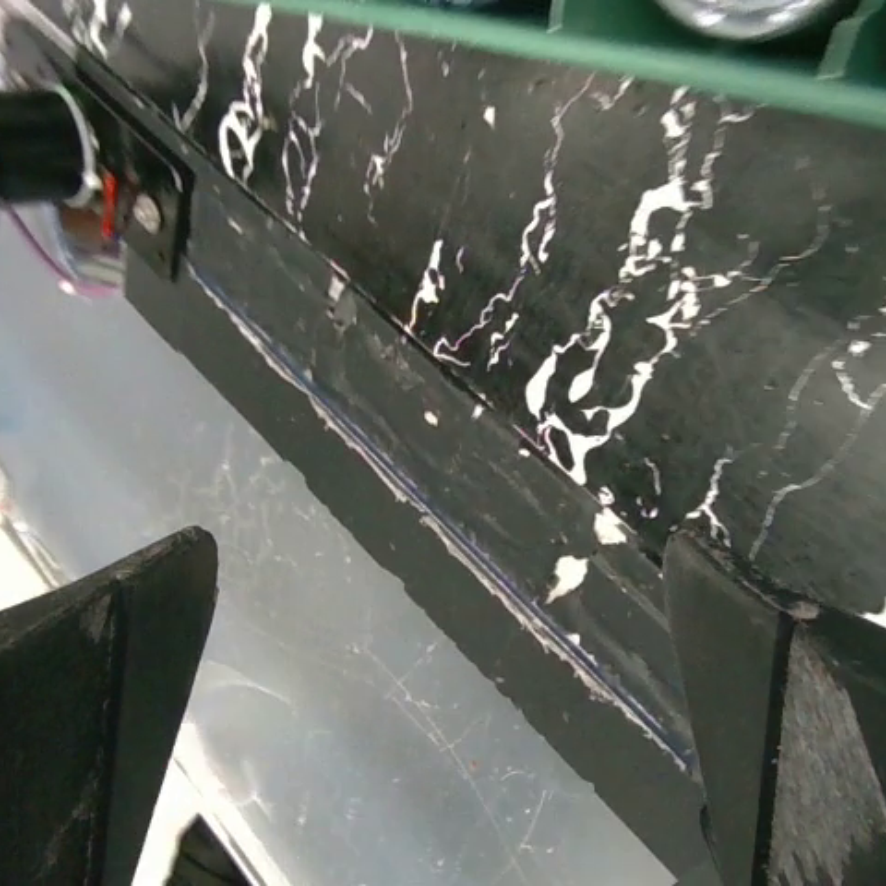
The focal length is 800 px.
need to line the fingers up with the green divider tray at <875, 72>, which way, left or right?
Right.
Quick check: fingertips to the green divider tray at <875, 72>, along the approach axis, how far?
5.9 centimeters.
